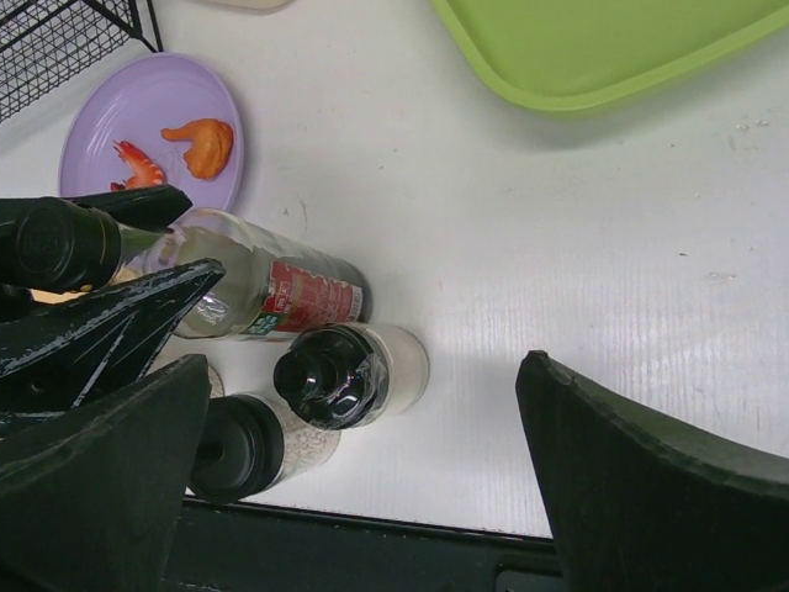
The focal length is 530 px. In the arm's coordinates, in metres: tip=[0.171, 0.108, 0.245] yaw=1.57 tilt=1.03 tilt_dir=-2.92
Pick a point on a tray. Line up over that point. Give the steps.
Tray: pixel (564, 54)
Going straight down, the gripper lands at: (485, 360)
Error right in the picture ≈ 0.061 m
Error up in the picture ≈ 0.209 m
Picture right, in the arm's axes = (cos(yaw), sin(yaw)) = (cos(1.57), sin(1.57)) = (0.001, 1.000)
Picture up, in the arm's axes = (-sin(yaw), cos(yaw)) = (-1.000, 0.001)
Move = error right × picture right + error up × picture up = 0.061 × (0.001, 1.000) + 0.209 × (-1.000, 0.001) = (-0.209, 0.061) m
New position = tip + move = (0.171, 0.108) + (-0.209, 0.061) = (-0.038, 0.169) m
Length of the move = √((-0.209)² + 0.061²) = 0.218 m
Already lined up (within 0.02 m)? 0.218 ≥ 0.02, so no
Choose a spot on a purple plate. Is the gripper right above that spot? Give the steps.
Purple plate: pixel (164, 91)
Going straight down, the gripper lands at: (485, 360)
Error right in the picture ≈ -0.276 m
Error up in the picture ≈ 0.241 m
Picture right, in the arm's axes = (cos(yaw), sin(yaw)) = (cos(1.57), sin(1.57)) = (0.001, 1.000)
Picture up, in the arm's axes = (-sin(yaw), cos(yaw)) = (-1.000, 0.001)
Move = error right × picture right + error up × picture up = -0.276 × (0.001, 1.000) + 0.241 × (-1.000, 0.001) = (-0.241, -0.276) m
New position = tip + move = (0.171, 0.108) + (-0.241, -0.276) = (-0.070, -0.168) m
Length of the move = √((-0.241)² + (-0.276)²) = 0.366 m
Lined up (within 0.02 m)? 0.366 ≥ 0.02, so no
